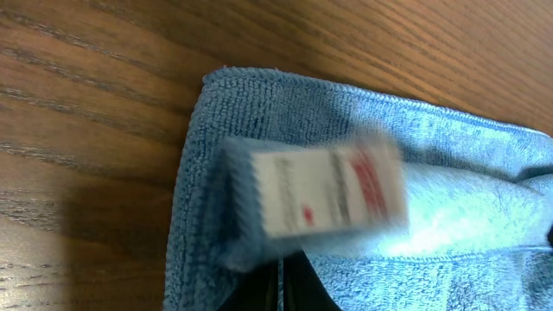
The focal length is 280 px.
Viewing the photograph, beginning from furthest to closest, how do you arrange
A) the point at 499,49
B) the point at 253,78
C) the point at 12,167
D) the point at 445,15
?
1. the point at 499,49
2. the point at 445,15
3. the point at 253,78
4. the point at 12,167

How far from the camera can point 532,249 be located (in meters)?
0.185

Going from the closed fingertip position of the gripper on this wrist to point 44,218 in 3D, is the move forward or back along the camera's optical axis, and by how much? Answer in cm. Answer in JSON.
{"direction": "back", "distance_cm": 1.9}

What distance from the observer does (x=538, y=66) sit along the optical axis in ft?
0.705

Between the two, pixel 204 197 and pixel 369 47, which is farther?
pixel 369 47

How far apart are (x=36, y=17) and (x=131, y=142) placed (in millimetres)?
40

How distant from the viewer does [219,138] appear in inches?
3.71

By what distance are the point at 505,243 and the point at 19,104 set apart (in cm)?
23.0

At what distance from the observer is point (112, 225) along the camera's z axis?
3.32 inches

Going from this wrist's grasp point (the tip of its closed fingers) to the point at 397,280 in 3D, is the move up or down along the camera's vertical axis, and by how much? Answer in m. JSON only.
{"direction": "down", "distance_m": 0.025}

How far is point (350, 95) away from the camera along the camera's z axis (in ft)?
0.391

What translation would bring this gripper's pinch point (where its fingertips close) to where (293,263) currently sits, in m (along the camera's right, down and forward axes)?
(0.005, -0.005, -0.021)

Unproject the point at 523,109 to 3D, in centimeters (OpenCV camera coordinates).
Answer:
(18.1, -3.5, 20.6)

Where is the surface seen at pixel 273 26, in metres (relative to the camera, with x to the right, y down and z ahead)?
(-0.002, -0.050, 0.107)

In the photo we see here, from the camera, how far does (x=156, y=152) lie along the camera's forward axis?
0.089 meters

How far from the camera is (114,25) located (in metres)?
0.083

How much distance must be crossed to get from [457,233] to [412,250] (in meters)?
0.028

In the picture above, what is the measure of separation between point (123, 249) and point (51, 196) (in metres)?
0.025

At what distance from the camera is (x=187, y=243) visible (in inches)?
3.50

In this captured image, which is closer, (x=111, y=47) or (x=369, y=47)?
(x=111, y=47)

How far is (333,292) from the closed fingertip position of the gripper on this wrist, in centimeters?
4.1

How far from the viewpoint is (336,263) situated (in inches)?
4.61

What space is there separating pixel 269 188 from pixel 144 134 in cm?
4.3

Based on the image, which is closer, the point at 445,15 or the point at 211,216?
the point at 211,216

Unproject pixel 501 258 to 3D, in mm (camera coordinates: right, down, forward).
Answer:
(138, 63, 171)

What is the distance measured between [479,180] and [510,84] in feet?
0.315

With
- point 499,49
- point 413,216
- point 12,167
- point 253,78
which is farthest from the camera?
point 499,49
